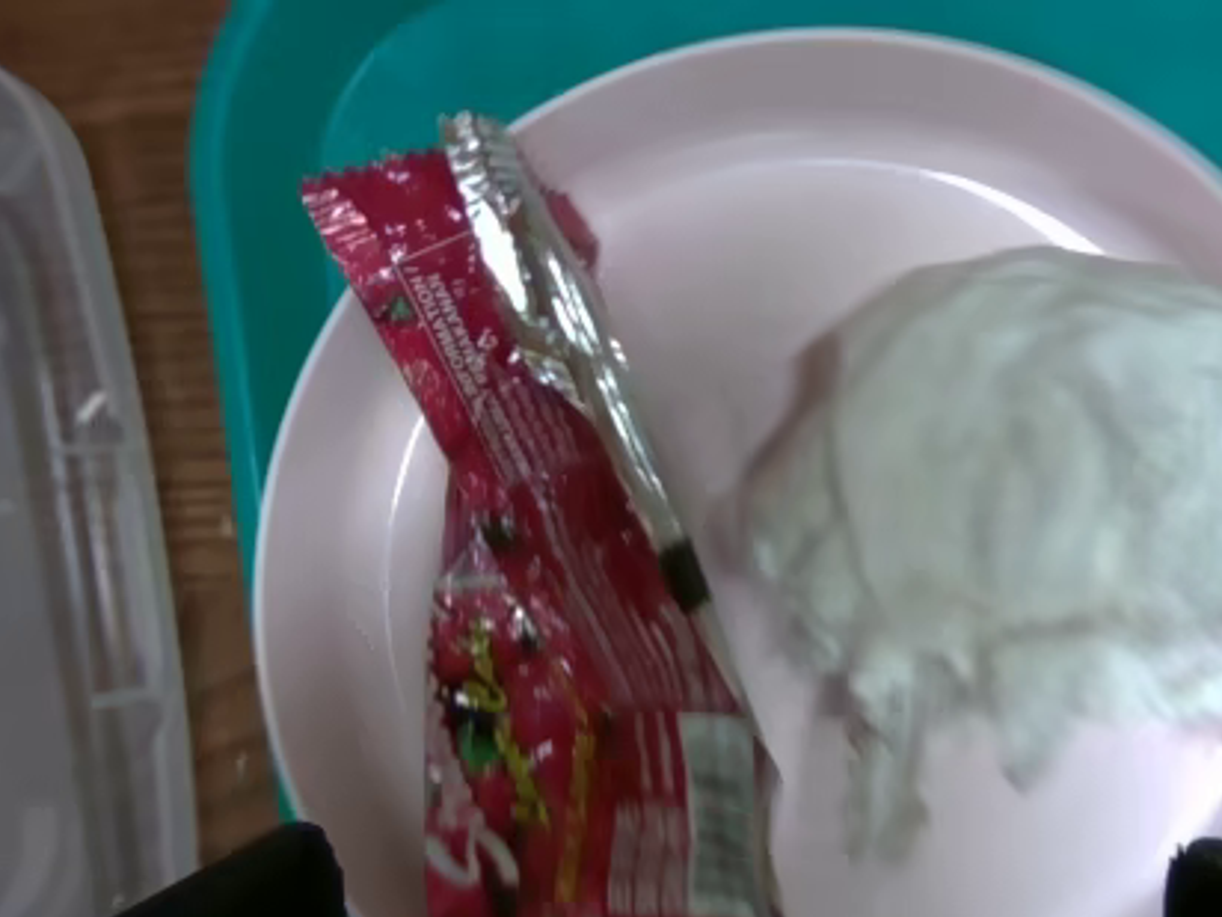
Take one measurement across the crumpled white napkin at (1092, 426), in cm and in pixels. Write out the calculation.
Actual span ≈ 7.3 cm
Opposite edges: (1055, 246), (1154, 723)
Span in the image = √((1154 − 1055)² + (723 − 246)²) = 487 px
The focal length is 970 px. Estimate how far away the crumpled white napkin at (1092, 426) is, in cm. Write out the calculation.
Depth = focal length × actual span / span in the image = 970 × 7.3 / 487 = 14.5 cm
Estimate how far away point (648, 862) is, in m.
0.157
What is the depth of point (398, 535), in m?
0.166
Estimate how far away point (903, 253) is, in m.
0.163
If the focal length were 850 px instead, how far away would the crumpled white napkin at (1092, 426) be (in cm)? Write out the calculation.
Depth = focal length × actual span / span in the image = 850 × 7.3 / 487 = 12.7 cm
